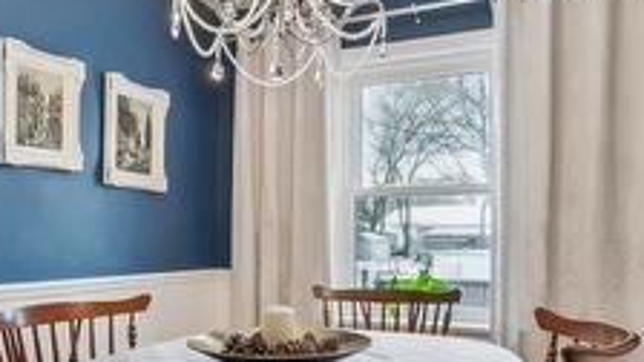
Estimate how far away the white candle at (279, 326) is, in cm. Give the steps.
Edge pixels: (279, 304), (279, 345)
Actual span ≈ 10.0 cm
Apparent span = 345 - 304 = 41 px
Focal length ≈ 630 px
Depth = focal length · actual span / apparent span = 630 · 10.0 / 41 = 153.7 cm
